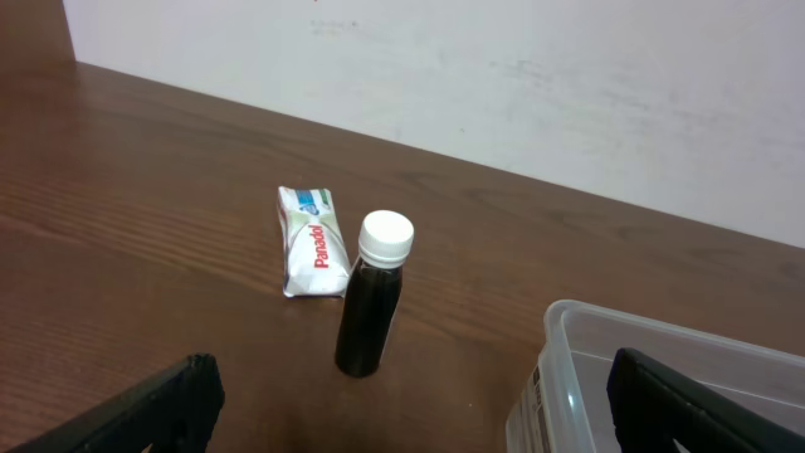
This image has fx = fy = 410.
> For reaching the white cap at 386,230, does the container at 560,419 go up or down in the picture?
up
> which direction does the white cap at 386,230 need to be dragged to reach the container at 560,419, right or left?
right
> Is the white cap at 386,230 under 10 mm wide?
no
